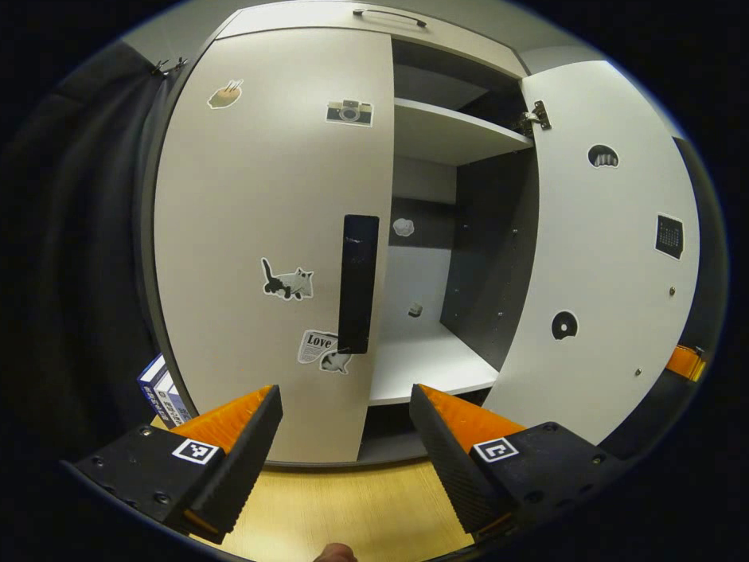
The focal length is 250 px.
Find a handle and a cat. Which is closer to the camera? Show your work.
Handle: at (361, 224), depth: about 20.2 cm
Cat: at (290, 286), depth: about 24.3 cm
Compare the depths: 20.2 < 24.3
Closer to the camera: handle
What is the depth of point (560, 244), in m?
0.238
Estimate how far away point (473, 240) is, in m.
0.466
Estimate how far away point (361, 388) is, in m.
0.293
